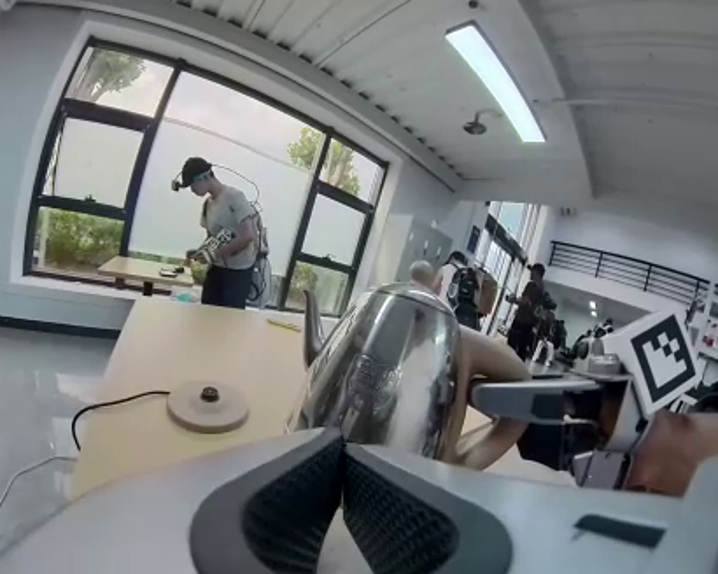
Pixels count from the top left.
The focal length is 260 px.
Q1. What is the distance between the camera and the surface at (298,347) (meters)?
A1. 0.907 m

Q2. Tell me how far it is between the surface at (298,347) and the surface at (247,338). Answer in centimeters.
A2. 18.1 cm

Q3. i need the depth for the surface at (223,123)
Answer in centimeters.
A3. 214.5 cm

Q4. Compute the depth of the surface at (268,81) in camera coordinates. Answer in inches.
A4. 80.4 in

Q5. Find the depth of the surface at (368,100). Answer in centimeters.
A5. 255.5 cm

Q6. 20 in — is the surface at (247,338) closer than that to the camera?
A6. no

